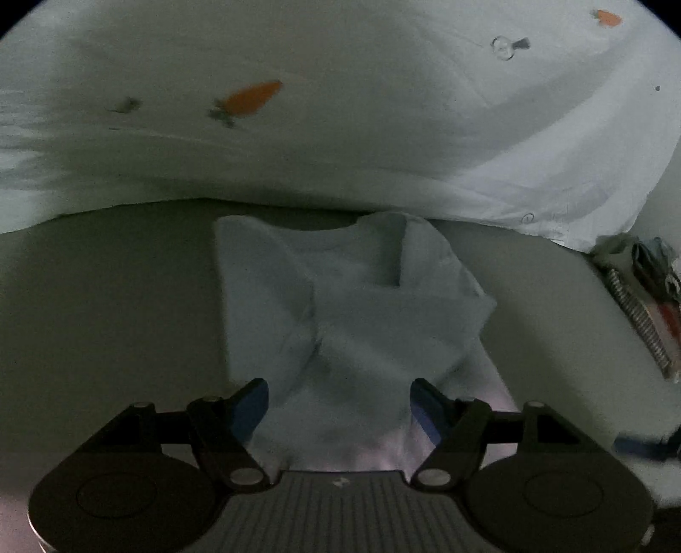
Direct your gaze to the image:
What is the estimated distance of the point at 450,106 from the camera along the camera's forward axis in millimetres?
285

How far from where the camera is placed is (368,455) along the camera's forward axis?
209 mm

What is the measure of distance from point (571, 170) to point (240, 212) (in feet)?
1.691

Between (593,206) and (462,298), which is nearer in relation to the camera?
(462,298)

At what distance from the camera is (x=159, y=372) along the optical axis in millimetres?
219

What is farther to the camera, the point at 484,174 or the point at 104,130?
the point at 484,174

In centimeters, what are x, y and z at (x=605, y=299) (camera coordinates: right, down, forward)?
(52.6, -1.3, 47.2)

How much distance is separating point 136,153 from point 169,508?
0.358 metres

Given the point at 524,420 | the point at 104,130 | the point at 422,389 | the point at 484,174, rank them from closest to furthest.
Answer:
1. the point at 524,420
2. the point at 422,389
3. the point at 104,130
4. the point at 484,174

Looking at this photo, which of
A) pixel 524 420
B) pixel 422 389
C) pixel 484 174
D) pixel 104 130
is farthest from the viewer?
pixel 484 174

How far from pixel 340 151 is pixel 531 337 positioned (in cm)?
31.6

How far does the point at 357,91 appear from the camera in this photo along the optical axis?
0.858 feet

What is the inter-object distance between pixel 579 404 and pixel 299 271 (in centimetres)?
35.6

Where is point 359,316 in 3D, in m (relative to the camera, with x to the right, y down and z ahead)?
(0.015, 0.009, 0.256)

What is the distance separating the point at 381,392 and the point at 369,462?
0.053 meters

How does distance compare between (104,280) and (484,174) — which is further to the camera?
(484,174)

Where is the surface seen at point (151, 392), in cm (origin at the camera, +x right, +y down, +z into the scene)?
(-14.6, 6.7, 20.7)

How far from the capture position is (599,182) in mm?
416

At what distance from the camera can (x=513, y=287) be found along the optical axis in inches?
15.88

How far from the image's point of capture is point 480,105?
0.938 feet

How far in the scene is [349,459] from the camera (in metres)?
0.206

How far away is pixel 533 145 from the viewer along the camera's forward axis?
1.122 ft
